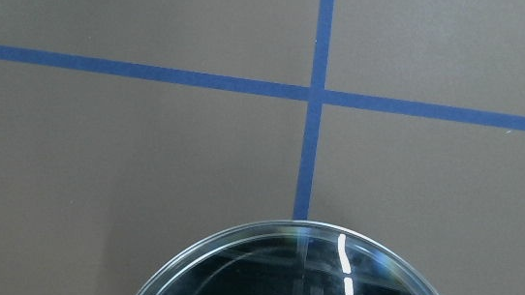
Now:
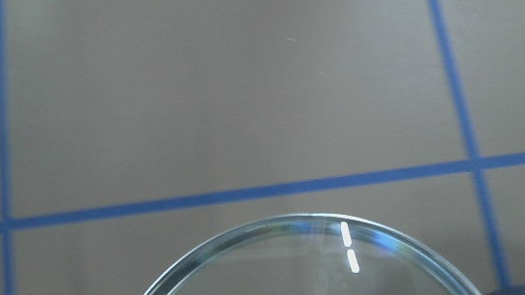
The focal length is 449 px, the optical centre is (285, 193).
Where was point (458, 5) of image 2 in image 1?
out of view
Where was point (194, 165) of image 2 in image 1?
[10, 23]
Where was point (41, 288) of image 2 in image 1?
out of view
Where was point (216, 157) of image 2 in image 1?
[39, 20]
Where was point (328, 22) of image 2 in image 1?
out of view
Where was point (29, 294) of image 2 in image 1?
out of view
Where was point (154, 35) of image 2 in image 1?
out of view
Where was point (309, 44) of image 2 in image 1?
out of view
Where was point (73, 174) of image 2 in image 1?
out of view
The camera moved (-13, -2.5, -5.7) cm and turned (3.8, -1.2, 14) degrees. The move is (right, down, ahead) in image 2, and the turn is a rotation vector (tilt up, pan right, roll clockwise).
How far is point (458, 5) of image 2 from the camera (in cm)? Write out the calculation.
Match in image 1: out of view, so can't triangulate
Estimated depth ≈ 39.4 cm
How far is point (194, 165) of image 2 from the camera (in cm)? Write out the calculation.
Match in image 1: (10, 23)
Lens distortion: small
Without the rotation = (10, 23) rotated by (-3.8, 1.2, -14) degrees = (-1, 126)
Parallax in x = -1 − 194 = -195 px
Pixels from centre = -1 − 285 = -286 px
Depth = (focal length × move right − pixels from centre × move ahead) ÷ parallax = (449 × (-13) − (-286) × (-5.7)) ÷ (-195) = (-5837 − 1630.2) ÷ (-195) = -7467.2 ÷ (-195) = 38.3 cm
